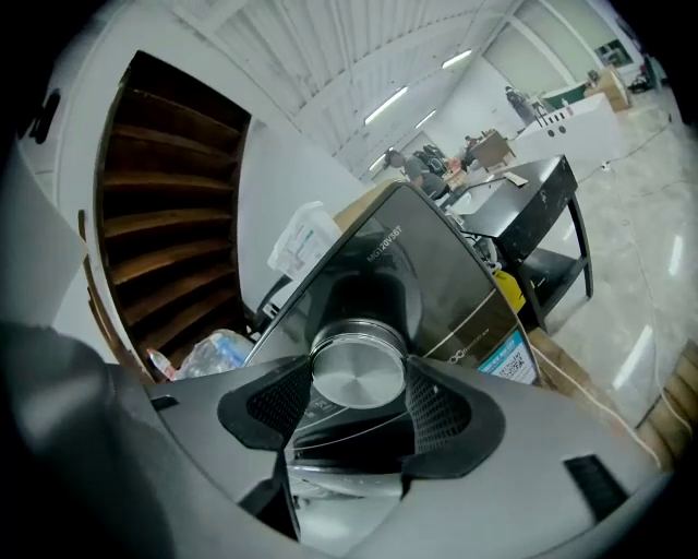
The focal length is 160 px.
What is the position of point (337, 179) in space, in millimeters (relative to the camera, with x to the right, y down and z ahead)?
(-186, -970, 1483)

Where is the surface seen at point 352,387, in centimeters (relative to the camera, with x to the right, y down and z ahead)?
(-0.2, 6.6, 8.8)

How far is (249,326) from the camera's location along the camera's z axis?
71.89 inches

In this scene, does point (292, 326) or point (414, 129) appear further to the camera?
point (414, 129)

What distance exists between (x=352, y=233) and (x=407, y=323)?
0.067 m

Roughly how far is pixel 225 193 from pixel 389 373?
6.149 ft

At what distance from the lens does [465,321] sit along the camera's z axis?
0.093 m

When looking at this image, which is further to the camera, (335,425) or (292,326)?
(335,425)

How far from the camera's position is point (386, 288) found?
0.306 feet

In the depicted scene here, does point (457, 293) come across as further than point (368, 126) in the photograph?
No

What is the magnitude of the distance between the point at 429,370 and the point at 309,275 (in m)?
0.083

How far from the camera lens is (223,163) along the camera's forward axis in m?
1.049

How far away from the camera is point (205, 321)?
1.284 m

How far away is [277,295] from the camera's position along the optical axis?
43.87 inches

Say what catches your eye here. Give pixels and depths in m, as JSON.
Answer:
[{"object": "dial", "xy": [359, 371], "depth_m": 0.086}]

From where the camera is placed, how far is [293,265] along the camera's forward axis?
311 millimetres

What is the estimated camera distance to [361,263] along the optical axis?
0.301 feet

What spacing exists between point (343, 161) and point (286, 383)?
15.538 feet
